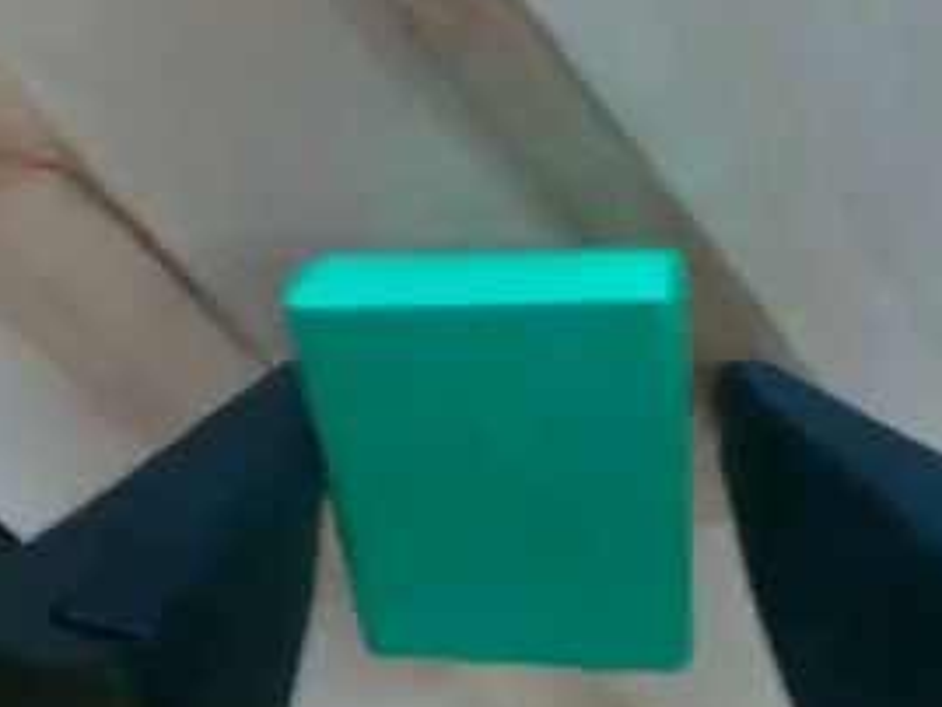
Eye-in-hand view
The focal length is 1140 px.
Q: Am I right that the green block is wider than 4 centimeters?
(a) Yes
(b) No
A: b
Q: distance from camera to the green block?
(a) 13.3 centimeters
(b) 8.7 centimeters
A: b
